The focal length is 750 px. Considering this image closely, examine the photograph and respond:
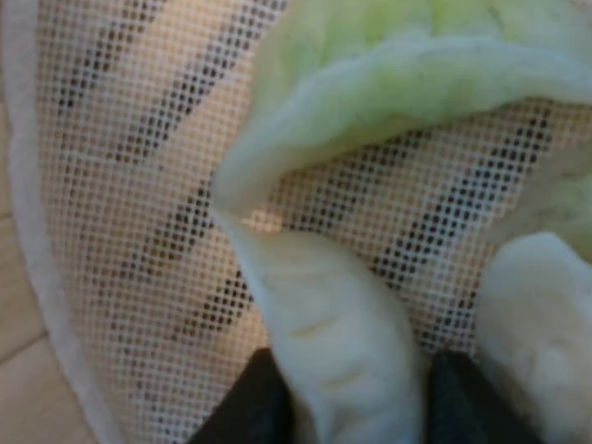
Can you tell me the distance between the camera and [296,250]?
0.341 ft

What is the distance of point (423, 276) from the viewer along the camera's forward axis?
0.11 metres

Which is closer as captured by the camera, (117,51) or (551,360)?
(551,360)

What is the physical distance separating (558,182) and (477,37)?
0.02 metres

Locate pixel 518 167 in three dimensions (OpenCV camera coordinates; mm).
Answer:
(32, -8, 105)

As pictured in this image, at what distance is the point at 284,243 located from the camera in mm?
105

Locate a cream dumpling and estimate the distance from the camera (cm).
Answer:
[330, 319], 9.8 cm

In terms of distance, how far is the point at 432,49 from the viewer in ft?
0.28

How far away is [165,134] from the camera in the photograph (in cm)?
12.2

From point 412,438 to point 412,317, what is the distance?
20 mm

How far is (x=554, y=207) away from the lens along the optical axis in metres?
0.09

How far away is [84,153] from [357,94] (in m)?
0.05

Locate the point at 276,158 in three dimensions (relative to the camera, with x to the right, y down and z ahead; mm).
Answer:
(-3, -9, 101)

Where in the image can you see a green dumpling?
[391,53]

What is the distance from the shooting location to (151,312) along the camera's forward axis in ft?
0.42

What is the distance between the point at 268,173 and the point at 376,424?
37mm

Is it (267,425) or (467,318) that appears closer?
(267,425)

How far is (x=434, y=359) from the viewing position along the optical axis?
109 mm

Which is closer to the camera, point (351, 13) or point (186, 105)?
point (351, 13)
